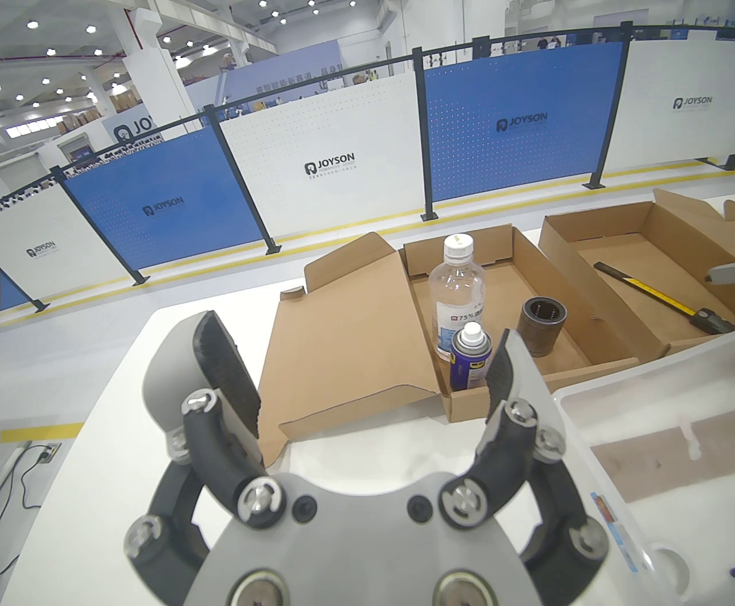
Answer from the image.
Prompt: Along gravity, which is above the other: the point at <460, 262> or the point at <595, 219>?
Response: point at <460, 262>

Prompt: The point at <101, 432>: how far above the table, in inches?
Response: 0.0

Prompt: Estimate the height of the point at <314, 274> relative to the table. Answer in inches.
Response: 1.7

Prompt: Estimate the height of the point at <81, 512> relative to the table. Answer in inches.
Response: 0.0

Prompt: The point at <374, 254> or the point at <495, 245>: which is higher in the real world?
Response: point at <374, 254>

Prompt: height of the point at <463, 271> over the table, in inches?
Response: 5.9

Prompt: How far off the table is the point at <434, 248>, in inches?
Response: 2.1

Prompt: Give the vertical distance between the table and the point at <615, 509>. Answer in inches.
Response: 3.6

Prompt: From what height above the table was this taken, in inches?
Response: 13.7

